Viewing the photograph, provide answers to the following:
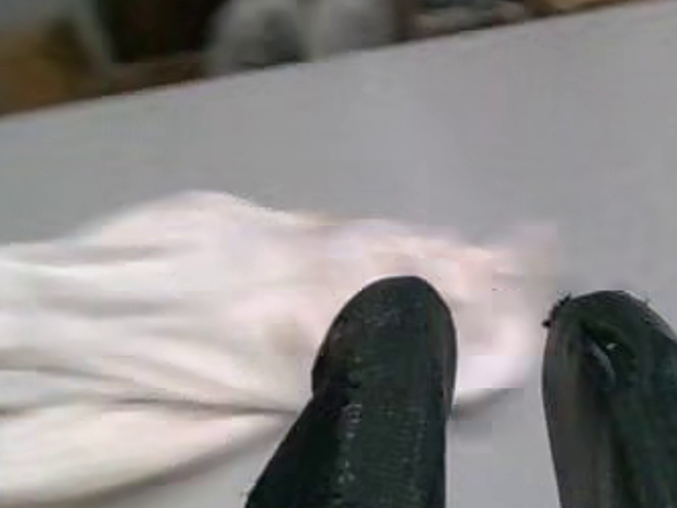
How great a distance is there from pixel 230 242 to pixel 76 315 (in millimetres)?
83

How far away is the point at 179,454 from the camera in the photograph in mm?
298

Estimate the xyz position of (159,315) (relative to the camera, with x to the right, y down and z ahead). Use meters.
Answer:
(-0.074, 0.027, 0.359)

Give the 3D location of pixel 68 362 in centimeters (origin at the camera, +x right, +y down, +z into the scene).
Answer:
(-11.0, 4.6, 35.4)

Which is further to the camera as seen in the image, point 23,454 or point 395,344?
point 23,454

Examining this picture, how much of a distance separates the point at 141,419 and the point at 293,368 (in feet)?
0.189

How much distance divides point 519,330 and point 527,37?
21.37 inches

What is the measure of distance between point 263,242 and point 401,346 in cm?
34.3

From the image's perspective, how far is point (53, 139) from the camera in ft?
2.818

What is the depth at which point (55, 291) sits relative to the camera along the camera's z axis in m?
0.419

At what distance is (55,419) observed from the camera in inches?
12.79

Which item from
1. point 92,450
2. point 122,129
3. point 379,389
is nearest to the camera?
point 379,389

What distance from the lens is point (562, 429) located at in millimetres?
91

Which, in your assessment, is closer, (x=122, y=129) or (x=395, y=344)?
(x=395, y=344)

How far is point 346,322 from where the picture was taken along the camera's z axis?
3.53 inches

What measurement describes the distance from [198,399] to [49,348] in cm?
9.5

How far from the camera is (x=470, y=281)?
36.6 centimetres

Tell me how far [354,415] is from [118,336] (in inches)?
11.91

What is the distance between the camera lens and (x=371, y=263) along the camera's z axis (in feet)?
1.200

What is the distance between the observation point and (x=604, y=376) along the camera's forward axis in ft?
0.240

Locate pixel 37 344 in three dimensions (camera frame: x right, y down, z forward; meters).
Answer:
(-0.130, 0.040, 0.376)

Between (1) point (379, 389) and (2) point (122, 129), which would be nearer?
(1) point (379, 389)

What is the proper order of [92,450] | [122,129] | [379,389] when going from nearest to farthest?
[379,389], [92,450], [122,129]
